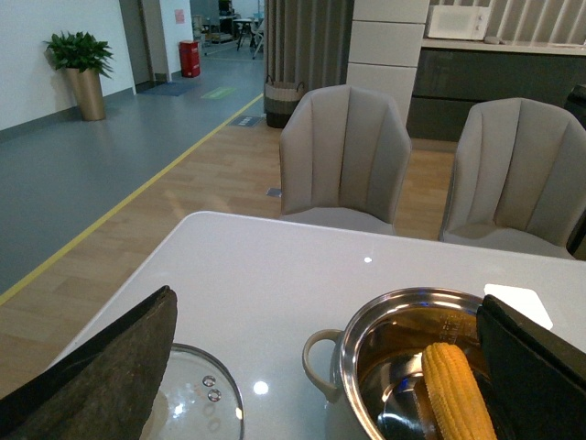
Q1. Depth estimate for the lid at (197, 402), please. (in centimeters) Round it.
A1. About 46cm from the camera.

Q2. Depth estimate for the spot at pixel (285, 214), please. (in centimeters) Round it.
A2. About 150cm from the camera.

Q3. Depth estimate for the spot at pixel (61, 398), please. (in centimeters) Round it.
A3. About 6cm from the camera.

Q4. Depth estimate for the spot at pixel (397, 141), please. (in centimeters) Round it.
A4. About 130cm from the camera.

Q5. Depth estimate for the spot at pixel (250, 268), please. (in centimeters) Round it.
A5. About 70cm from the camera.

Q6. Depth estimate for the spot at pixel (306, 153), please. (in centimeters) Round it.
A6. About 142cm from the camera.

